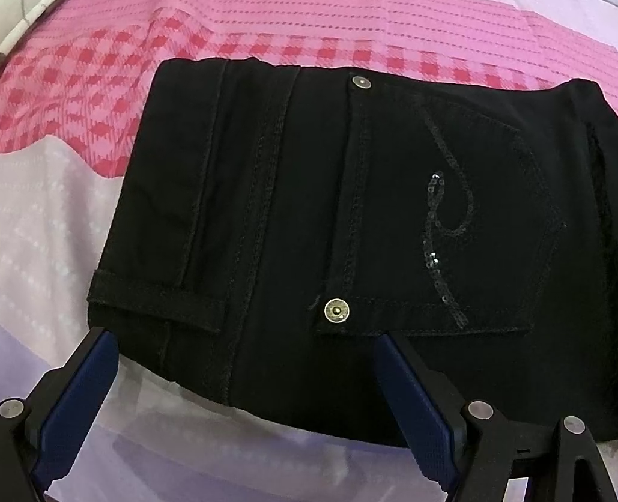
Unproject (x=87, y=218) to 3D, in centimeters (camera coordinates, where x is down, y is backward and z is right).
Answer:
(-1.7, -17.8, -12.2)

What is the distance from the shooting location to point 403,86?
0.578 feet

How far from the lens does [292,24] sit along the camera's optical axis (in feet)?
0.862

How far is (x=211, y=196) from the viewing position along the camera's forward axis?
0.147 meters

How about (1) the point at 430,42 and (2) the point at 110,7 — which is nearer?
(1) the point at 430,42

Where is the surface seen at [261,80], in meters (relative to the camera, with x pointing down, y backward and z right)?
(-0.083, -0.165, -0.021)

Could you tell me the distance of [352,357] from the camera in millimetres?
136

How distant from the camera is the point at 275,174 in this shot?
15.4cm

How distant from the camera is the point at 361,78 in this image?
0.569 feet

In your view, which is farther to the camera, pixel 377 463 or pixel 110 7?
pixel 110 7

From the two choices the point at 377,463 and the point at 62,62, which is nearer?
the point at 377,463

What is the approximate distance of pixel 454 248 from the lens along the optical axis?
0.512 feet

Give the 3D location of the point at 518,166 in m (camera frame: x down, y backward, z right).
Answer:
(-0.042, -0.172, 0.114)

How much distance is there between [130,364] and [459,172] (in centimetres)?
17.7

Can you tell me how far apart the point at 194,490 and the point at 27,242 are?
0.165m

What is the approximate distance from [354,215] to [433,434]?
9.6cm

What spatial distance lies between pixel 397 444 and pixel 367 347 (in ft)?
0.132

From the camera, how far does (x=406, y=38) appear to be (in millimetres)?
254

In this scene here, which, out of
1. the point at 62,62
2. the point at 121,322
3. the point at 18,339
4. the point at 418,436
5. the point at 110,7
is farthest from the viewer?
the point at 110,7

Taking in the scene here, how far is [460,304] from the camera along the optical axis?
149 mm

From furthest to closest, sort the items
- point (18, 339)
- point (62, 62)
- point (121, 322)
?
1. point (62, 62)
2. point (18, 339)
3. point (121, 322)

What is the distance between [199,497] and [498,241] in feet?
0.558

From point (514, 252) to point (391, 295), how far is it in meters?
0.069
